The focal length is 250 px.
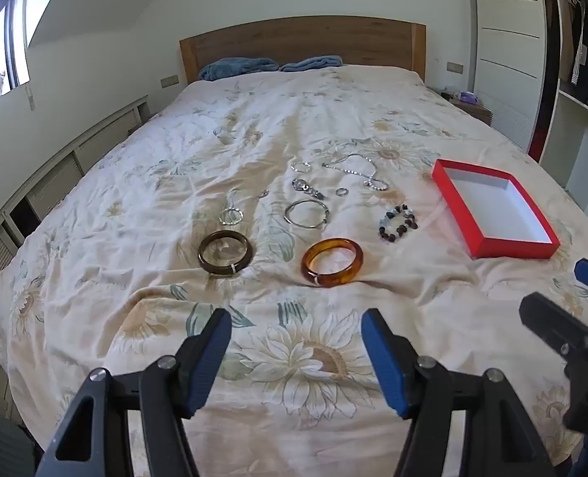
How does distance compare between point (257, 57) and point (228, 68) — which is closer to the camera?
point (228, 68)

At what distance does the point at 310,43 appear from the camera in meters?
1.42

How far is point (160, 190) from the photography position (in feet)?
1.47

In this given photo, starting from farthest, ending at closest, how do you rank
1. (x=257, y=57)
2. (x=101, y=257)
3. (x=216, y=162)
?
(x=257, y=57)
(x=216, y=162)
(x=101, y=257)

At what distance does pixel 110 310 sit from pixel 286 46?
1904 mm

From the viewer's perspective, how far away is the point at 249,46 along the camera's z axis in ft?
4.71

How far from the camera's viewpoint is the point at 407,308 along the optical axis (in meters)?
0.25

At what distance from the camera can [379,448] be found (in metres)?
0.14

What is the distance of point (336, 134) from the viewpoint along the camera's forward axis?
0.60 m

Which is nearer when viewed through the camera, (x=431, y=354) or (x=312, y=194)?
(x=431, y=354)

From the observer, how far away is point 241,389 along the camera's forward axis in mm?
188

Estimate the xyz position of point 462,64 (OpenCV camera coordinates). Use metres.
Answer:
(1.425, -1.503, 1.396)

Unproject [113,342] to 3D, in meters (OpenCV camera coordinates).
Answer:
(-0.194, 0.109, 0.201)

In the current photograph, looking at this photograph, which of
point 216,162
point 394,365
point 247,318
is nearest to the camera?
point 394,365

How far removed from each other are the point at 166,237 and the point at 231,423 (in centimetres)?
27.6

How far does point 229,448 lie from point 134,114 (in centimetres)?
228.1

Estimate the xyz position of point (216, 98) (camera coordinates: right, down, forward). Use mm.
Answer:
(-410, -744, 1146)

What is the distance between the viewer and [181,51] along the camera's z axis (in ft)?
4.69

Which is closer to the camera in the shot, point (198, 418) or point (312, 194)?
point (198, 418)

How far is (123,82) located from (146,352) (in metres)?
2.17

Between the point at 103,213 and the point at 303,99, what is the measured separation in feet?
2.67

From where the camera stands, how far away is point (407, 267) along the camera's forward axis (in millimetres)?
289

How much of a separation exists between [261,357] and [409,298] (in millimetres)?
173
